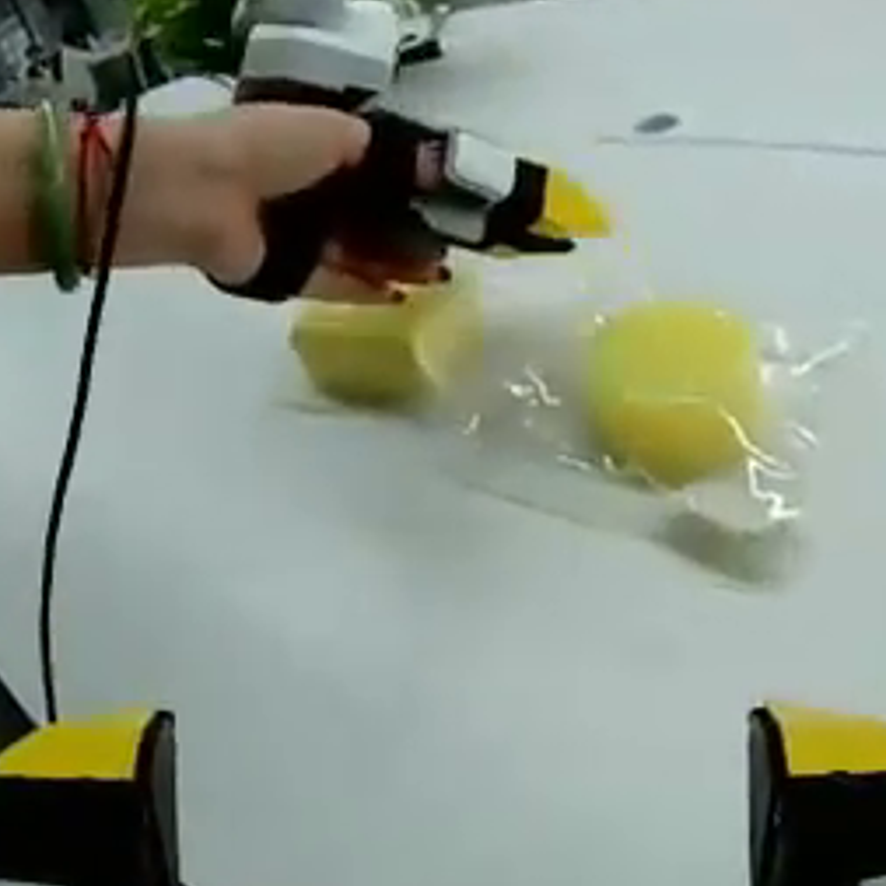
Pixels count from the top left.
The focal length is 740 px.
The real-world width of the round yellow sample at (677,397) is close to seven centimetres.
